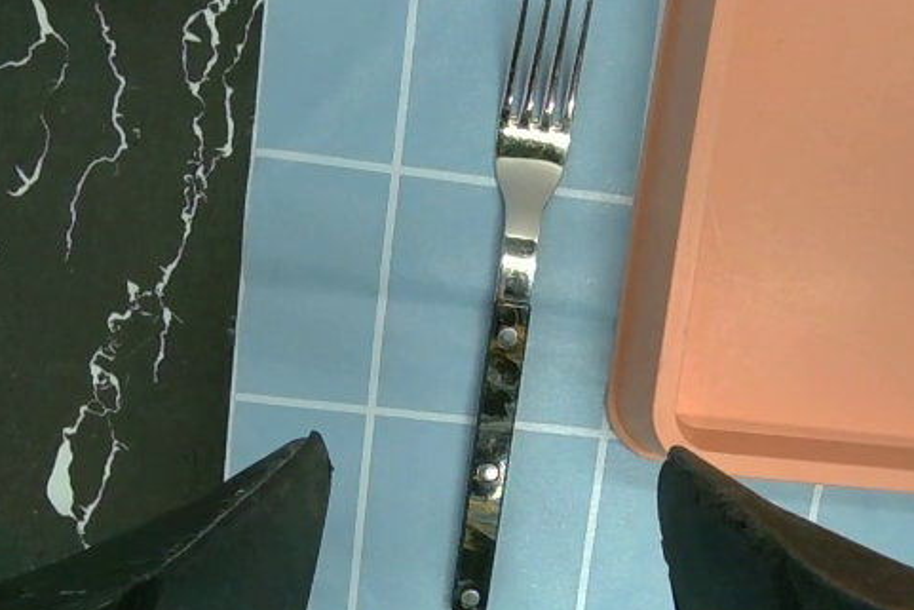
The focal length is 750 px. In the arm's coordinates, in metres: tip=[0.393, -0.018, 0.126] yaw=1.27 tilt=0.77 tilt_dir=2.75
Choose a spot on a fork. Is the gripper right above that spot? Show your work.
Fork: pixel (534, 122)
Where the gripper would land: (465, 390)
Error right in the picture ≈ 0.023 m
Error up in the picture ≈ 0.089 m
Picture right, in the arm's axes = (cos(yaw), sin(yaw)) = (cos(1.27), sin(1.27)) = (0.296, 0.955)
Picture up, in the arm's axes = (-sin(yaw), cos(yaw)) = (-0.955, 0.296)
Move = error right × picture right + error up × picture up = 0.023 × (0.296, 0.955) + 0.089 × (-0.955, 0.296) = (-0.078, 0.048) m
Target = tip + move = (0.393, -0.018) + (-0.078, 0.048) = (0.315, 0.030) m
Distance to move = √((-0.078)² + 0.048²) = 0.092 m
Lined up (within 0.02 m)? 0.092 ≥ 0.02, so no
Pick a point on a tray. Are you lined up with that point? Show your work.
Tray: pixel (873, 299)
Where the gripper would land: (465, 390)
Error right in the picture ≈ 0.137 m
Error up in the picture ≈ 0.032 m
Picture right, in the arm's axes = (cos(yaw), sin(yaw)) = (cos(1.27), sin(1.27)) = (0.296, 0.955)
Picture up, in the arm's axes = (-sin(yaw), cos(yaw)) = (-0.955, 0.296)
Move = error right × picture right + error up × picture up = 0.137 × (0.296, 0.955) + 0.032 × (-0.955, 0.296) = (0.010, 0.140) m
Target = tip + move = (0.393, -0.018) + (0.010, 0.140) = (0.403, 0.122) m
Distance to move = √(0.010² + 0.140²) = 0.140 m
Lined up (within 0.02 m)? 0.140 ≥ 0.02, so no
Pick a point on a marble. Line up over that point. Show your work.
Marble: pixel (82, 52)
Where the gripper would land: (465, 390)
Error right in the picture ≈ -0.122 m
Error up in the picture ≈ 0.109 m
Picture right, in the arm's axes = (cos(yaw), sin(yaw)) = (cos(1.27), sin(1.27)) = (0.296, 0.955)
Picture up, in the arm's axes = (-sin(yaw), cos(yaw)) = (-0.955, 0.296)
Move = error right × picture right + error up × picture up = -0.122 × (0.296, 0.955) + 0.109 × (-0.955, 0.296) = (-0.140, -0.084) m
Target = tip + move = (0.393, -0.018) + (-0.140, -0.084) = (0.253, -0.102) m
Distance to move = √((-0.140)² + (-0.084)²) = 0.163 m
Lined up before the move (within 0.02 m)? 0.163 ≥ 0.02, so no
